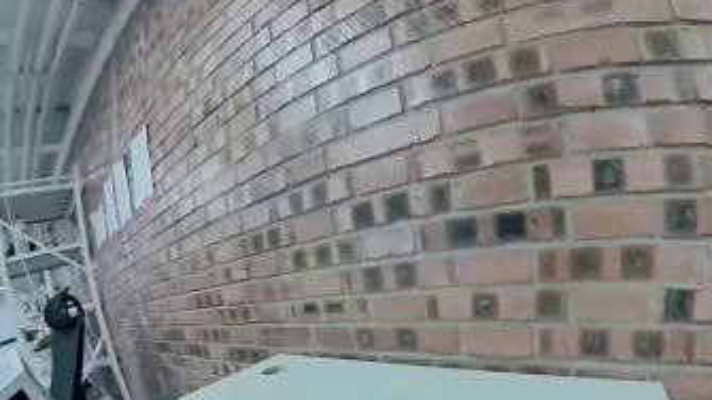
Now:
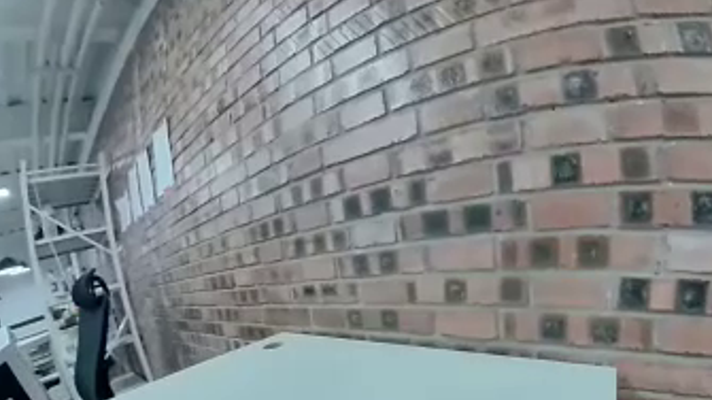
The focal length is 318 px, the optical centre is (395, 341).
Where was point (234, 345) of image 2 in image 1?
[225, 368]
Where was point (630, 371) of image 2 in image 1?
[673, 385]
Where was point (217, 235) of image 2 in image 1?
[203, 248]
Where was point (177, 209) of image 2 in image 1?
[157, 221]
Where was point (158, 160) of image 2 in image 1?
[136, 169]
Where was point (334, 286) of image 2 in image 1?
[340, 302]
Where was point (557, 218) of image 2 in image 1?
[599, 226]
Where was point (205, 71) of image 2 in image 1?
[189, 71]
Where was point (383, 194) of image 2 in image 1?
[400, 200]
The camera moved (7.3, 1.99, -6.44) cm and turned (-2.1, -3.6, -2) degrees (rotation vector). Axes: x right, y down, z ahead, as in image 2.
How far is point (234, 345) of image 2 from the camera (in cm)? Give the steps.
In image 1: (225, 368)
Lens distortion: too large to triangulate
Depth: about 112.2 cm
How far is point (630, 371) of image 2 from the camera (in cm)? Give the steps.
In image 1: (673, 385)
Lens distortion: too large to triangulate
Depth: about 42.7 cm
